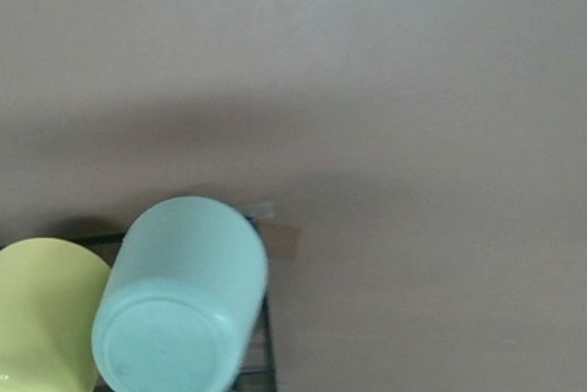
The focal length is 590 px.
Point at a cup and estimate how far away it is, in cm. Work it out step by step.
Pixel: (185, 293)
Endpoints: (109, 281), (252, 329)
Span in the image = √((252 - 109)² + (329 - 281)²) = 151 px
Actual span ≈ 5.9 cm
Depth = focal length × actual span / span in the image = 590 × 5.9 / 151 = 23.1 cm
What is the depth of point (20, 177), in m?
0.37
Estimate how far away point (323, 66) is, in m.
0.34
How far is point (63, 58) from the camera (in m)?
0.35
